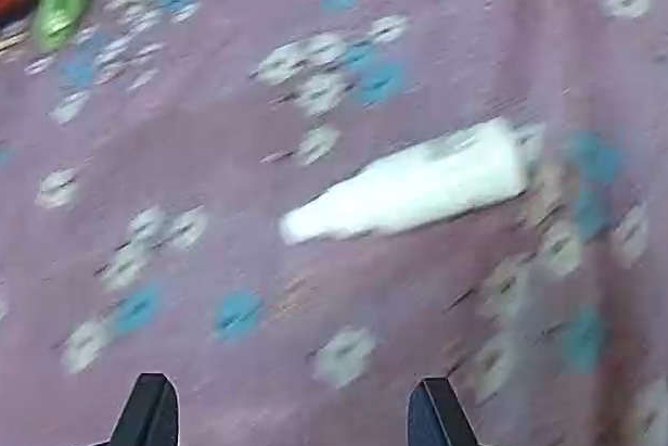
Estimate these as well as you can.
How wide does the hand have to open to take the white bottle at [411, 193] (centimetres)? 3.0 centimetres
please estimate depth for the white bottle at [411, 193]
Measure in centimetres. 24.8 centimetres
Length of the white bottle at [411, 193] (centimetres)? 11.9 centimetres
